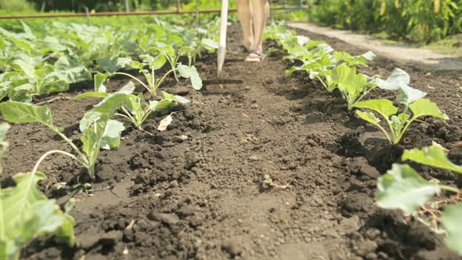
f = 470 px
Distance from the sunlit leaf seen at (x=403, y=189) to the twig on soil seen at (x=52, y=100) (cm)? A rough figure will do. Approximately 177cm.
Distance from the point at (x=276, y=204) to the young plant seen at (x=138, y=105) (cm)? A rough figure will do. Approximately 71cm.
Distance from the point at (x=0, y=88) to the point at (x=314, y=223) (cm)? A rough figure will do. Approximately 157cm.
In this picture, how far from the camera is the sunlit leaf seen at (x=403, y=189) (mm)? Approximately 1026mm.
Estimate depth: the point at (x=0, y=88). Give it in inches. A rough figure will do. Approximately 82in.
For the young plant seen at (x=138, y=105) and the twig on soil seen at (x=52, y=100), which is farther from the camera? The twig on soil.
